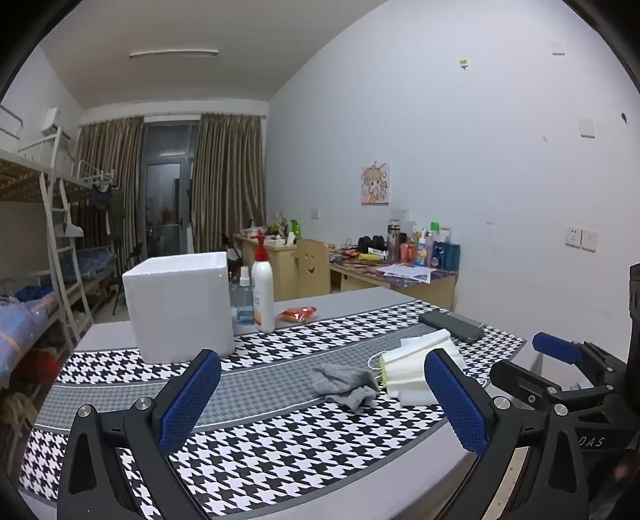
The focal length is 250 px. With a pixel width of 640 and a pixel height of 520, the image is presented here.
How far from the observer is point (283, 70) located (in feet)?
8.06

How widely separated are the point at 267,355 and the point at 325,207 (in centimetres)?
208.2

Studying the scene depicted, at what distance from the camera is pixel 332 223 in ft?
7.35

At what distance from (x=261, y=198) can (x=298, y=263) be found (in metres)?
2.63

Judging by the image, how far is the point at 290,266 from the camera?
2018 millimetres

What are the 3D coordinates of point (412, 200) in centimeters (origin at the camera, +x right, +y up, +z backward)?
(57.8, 49.9, -143.7)

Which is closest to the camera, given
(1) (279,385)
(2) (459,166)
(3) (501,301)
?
(1) (279,385)

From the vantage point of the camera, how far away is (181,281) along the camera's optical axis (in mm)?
326

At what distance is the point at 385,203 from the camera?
64.63 inches

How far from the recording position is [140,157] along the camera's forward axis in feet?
8.65

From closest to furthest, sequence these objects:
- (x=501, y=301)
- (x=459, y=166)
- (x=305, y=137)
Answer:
(x=501, y=301) < (x=459, y=166) < (x=305, y=137)

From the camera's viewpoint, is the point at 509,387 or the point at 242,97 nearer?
the point at 509,387

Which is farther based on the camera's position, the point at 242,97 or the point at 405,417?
the point at 242,97

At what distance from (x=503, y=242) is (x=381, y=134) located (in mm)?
1159

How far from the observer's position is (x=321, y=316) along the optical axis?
0.59 metres

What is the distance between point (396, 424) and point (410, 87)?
1.86m

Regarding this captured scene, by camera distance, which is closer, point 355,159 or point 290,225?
point 355,159

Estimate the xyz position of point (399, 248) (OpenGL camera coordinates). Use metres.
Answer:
(0.459, 0.179, -1.406)

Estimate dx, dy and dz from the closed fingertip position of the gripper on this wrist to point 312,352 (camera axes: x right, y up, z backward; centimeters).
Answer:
(-1.6, -9.7, -30.0)

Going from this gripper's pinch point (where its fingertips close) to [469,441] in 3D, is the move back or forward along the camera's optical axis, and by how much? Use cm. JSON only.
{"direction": "back", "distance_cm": 7.0}

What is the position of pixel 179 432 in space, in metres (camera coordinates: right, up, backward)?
(-0.049, -0.053, -0.062)

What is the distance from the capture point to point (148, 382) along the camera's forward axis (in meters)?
0.29

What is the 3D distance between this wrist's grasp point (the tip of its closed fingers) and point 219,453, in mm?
198

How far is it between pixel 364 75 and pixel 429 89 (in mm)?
752

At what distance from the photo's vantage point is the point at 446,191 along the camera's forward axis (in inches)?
47.89

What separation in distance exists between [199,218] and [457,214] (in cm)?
340.6

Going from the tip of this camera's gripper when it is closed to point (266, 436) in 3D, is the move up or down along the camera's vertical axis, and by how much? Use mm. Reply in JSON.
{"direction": "down", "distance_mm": 144}
